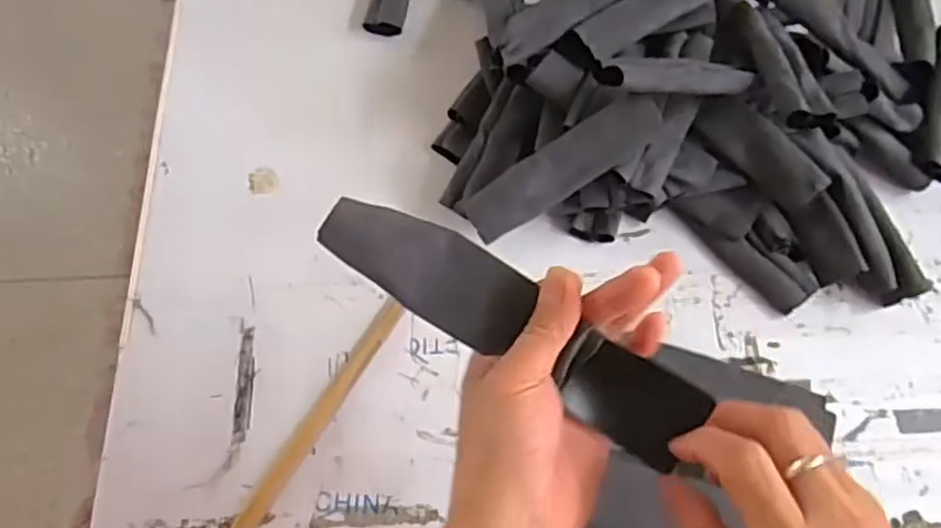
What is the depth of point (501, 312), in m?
0.323
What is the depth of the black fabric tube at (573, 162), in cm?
49.8
